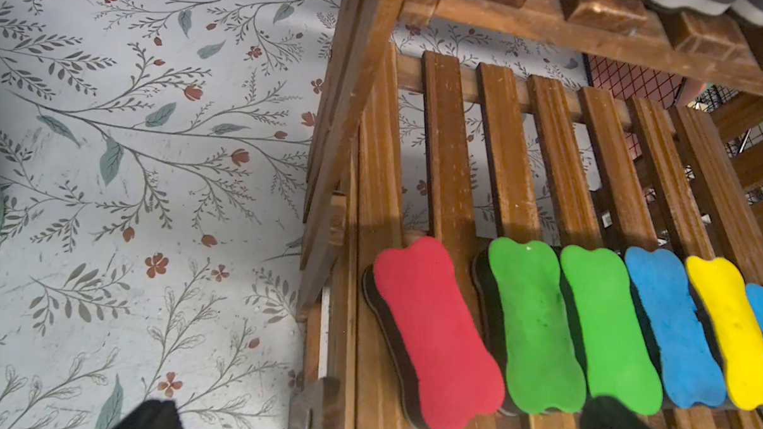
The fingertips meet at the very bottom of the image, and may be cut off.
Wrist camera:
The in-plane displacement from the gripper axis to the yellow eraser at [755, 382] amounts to 18.1 centimetres to the right and 8.3 centimetres down.
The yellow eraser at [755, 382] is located 21.3 centimetres from the end effector's fingertips.
